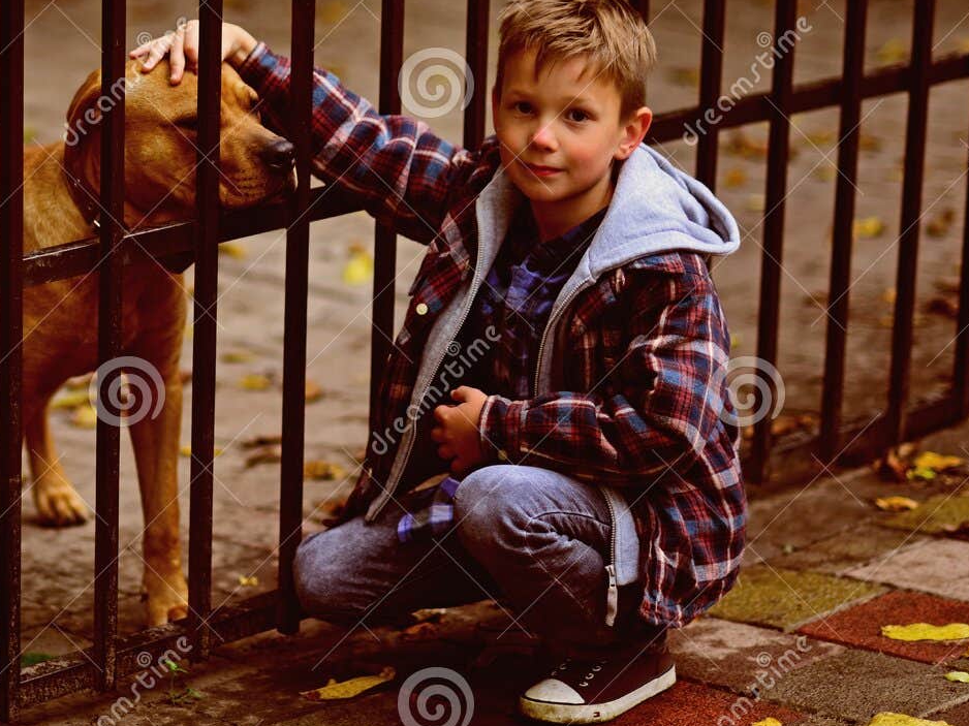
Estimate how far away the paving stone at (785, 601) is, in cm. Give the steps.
Opposite edges: (710, 614), (882, 590)
Actual size ≈ 35.8 cm
Size in pixels = √((882 - 710)² + (614 - 590)²) = 174 px
Focal length ≈ 2060 px
Distance = focal length × actual size / size in pixels = 2060 × 35.8 / 174 = 423.8 cm
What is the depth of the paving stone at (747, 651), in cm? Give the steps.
Opposite edges: (690, 625), (832, 655)
Actual size ≈ 27.9 cm
Size in pixels = √((832 - 690)² + (655 - 625)²) = 145 px
Distance = focal length × actual size / size in pixels = 2060 × 27.9 / 145 = 396.4 cm
